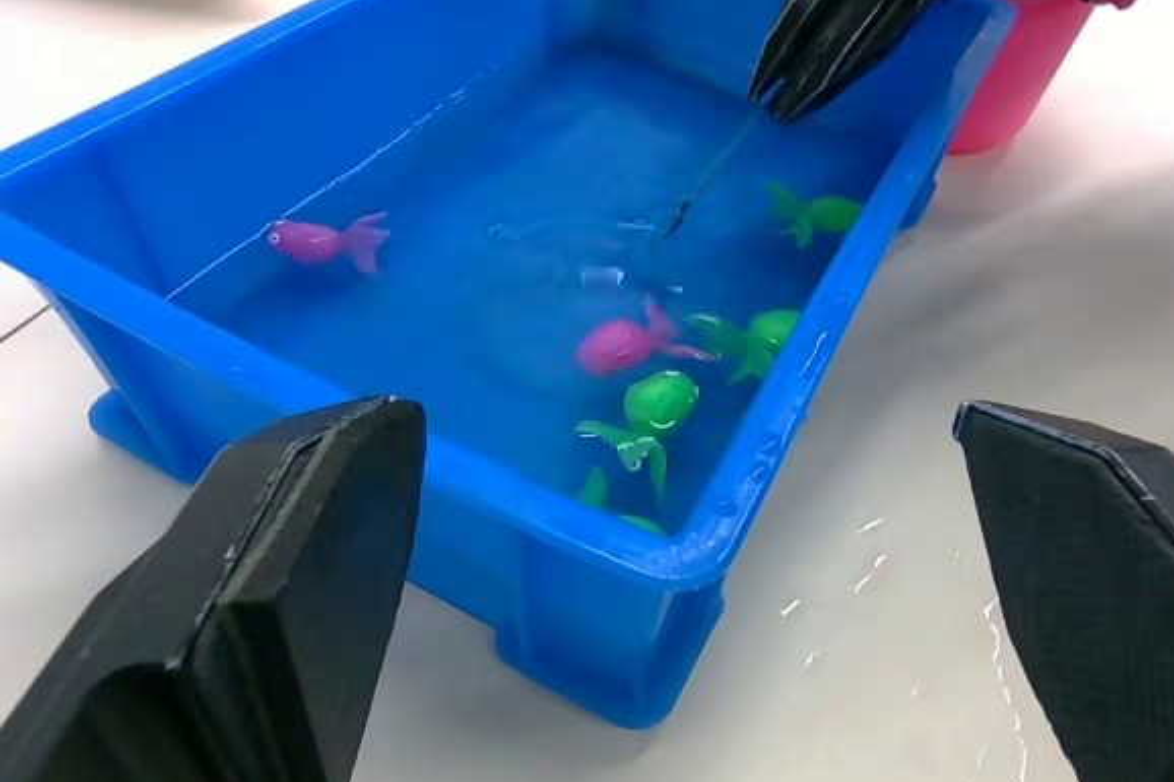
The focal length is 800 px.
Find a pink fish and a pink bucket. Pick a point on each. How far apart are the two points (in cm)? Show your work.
Pink fish: at (305, 242), depth ≈ 24.9 cm
Pink bucket: at (1053, 11), depth ≈ 31.1 cm
Difference in the image plane ≈ 29.0 cm
Depth difference = 31.1 - 24.9 = 6.2 cm
Distance = sqrt(difference in the image plane^2 + depth difference^2) = sqrt(29.0^2 + 6.2^2) = 29.7 cm
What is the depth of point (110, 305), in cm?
15.6
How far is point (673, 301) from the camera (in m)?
0.270
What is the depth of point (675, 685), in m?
0.192
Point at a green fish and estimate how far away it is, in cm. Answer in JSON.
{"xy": [819, 222], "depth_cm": 30.2}
